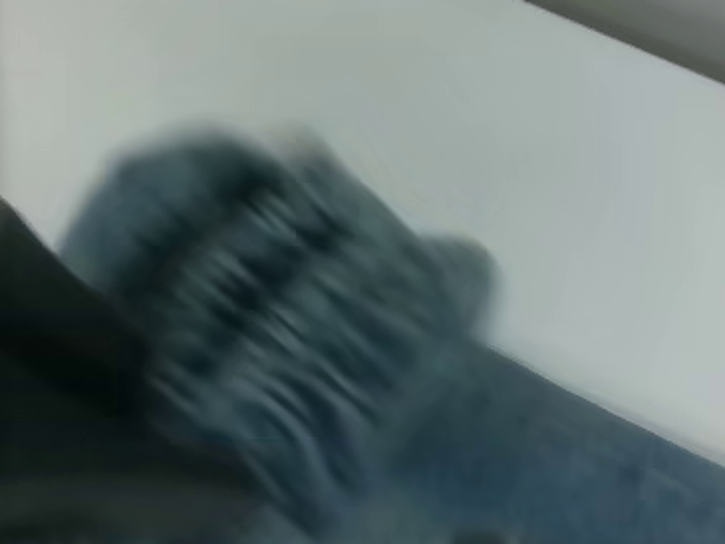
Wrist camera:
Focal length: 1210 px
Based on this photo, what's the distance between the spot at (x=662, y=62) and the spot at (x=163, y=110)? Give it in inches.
8.7 in
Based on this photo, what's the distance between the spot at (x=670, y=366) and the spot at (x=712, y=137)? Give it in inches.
4.0 in
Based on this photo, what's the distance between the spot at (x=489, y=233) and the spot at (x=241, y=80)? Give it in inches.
5.4 in
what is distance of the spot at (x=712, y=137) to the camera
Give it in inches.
20.2 in
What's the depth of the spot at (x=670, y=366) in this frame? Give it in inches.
18.8 in
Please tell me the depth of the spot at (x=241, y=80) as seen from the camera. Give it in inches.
21.6 in
